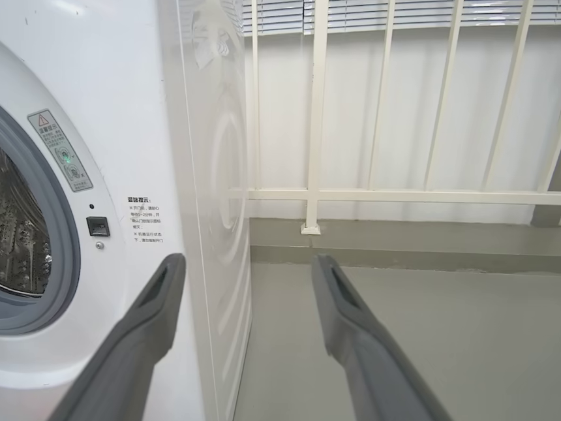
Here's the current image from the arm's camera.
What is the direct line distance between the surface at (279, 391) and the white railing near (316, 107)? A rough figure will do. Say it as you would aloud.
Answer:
seven hundred eighty-two millimetres
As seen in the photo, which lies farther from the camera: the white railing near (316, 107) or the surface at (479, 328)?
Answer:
the white railing near (316, 107)
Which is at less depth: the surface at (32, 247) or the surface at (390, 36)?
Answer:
the surface at (32, 247)
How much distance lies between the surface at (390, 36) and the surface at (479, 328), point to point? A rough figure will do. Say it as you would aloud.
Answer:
eight hundred forty-four millimetres
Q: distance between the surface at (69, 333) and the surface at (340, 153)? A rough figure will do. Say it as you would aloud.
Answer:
one thousand two millimetres
